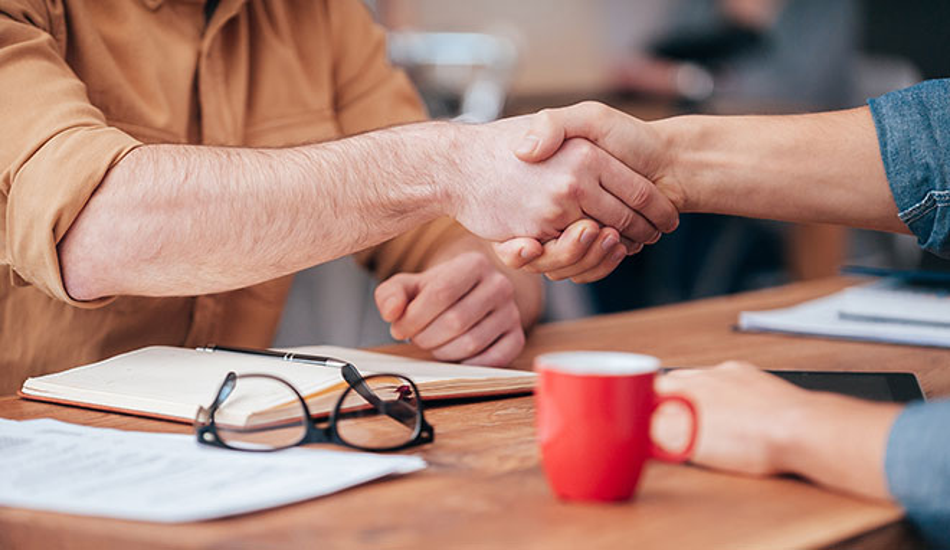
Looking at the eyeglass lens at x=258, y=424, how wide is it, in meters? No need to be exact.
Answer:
Maybe 0.05m.
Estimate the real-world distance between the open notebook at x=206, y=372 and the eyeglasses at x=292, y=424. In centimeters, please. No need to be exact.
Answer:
Looks like 14cm.
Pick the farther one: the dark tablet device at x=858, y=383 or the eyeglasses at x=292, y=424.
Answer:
The dark tablet device.
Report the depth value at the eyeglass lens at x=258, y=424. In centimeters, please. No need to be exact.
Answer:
Roughly 89cm.
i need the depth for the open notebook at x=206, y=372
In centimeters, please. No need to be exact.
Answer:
It's 102cm away.
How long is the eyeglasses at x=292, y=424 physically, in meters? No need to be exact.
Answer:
I'd put the eyeglasses at x=292, y=424 at 0.13m.
